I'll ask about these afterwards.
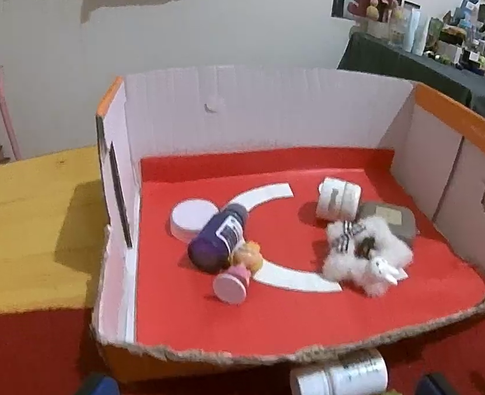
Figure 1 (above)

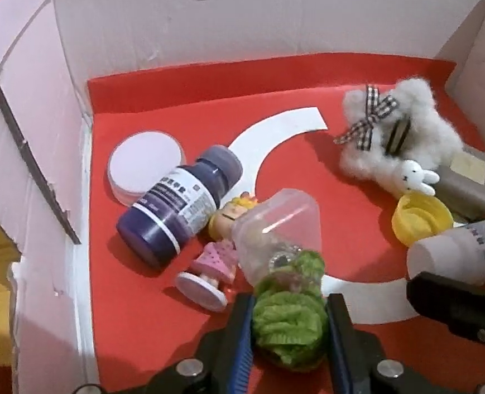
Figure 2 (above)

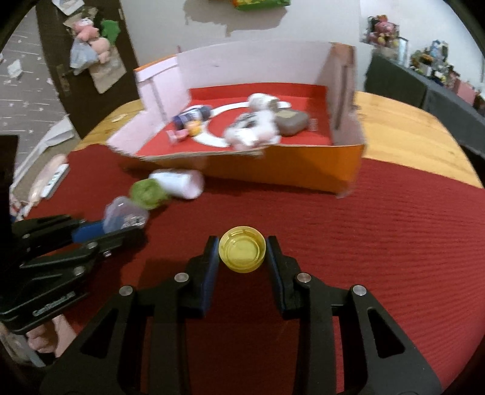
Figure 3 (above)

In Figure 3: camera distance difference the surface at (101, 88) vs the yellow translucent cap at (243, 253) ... 0.816 m
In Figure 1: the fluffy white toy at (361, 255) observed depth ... 0.234 m
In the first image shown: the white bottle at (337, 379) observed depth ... 0.153 m
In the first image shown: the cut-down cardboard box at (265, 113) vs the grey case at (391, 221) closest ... the grey case
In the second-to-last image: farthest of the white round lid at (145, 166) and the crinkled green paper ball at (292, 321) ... the white round lid
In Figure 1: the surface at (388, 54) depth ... 1.053 m
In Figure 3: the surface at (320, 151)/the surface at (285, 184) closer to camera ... the surface at (320, 151)
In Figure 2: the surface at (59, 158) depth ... 0.135 m
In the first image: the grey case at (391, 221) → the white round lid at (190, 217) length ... 0.157 m
